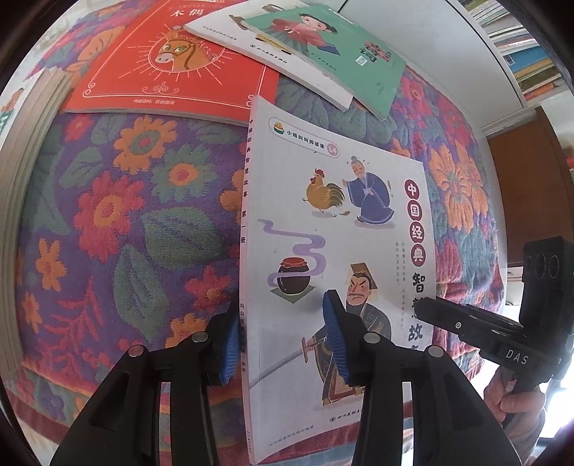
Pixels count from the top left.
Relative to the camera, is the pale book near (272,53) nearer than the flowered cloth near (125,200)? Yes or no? No
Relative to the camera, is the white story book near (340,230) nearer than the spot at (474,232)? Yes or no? Yes
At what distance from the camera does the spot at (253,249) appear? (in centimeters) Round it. Estimated at 12 cm.
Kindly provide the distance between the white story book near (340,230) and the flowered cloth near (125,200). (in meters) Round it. Straight line: 0.13 m.
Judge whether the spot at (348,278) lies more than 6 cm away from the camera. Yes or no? Yes
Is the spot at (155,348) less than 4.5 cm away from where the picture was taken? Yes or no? No
